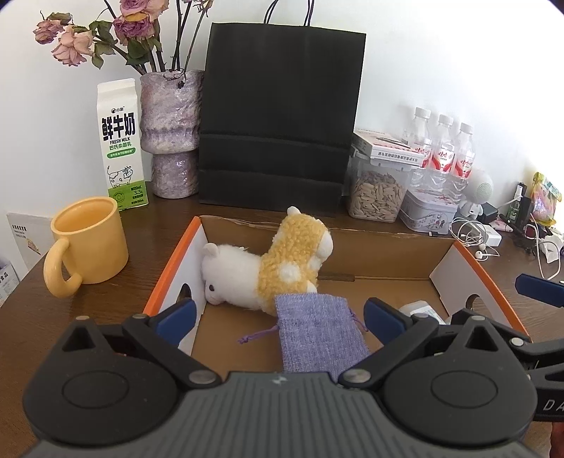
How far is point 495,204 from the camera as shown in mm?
550

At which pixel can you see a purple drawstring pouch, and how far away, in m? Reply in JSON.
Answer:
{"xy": [317, 334], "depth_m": 0.207}

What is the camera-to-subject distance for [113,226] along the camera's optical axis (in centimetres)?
26.4

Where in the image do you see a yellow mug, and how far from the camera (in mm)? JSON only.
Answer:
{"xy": [87, 243], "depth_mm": 235}

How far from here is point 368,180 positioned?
43.3 centimetres

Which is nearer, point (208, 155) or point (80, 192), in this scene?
point (208, 155)

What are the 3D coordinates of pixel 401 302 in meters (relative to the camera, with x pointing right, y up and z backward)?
(0.147, -0.082, -0.290)

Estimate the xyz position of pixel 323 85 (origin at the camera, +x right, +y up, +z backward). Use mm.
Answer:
(67, 233, -360)

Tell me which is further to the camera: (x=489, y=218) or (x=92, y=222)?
(x=489, y=218)

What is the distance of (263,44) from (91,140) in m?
0.494

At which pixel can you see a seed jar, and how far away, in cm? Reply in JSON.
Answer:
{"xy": [377, 190], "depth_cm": 43.8}

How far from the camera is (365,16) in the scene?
36.7 cm

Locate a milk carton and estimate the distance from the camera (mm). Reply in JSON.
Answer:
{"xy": [121, 144], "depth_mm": 364}

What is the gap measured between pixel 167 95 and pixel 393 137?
44.8cm

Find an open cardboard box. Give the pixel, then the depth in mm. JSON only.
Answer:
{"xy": [384, 243], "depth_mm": 297}

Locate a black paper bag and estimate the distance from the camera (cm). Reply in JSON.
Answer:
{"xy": [279, 120], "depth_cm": 39.7}

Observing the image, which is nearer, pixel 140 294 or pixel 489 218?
pixel 140 294

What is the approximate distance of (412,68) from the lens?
1.361 feet

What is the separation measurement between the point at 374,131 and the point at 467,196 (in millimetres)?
279

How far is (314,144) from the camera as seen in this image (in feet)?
1.348

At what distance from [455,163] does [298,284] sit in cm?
48.2

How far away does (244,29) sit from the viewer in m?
0.323

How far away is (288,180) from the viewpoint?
1.456 feet
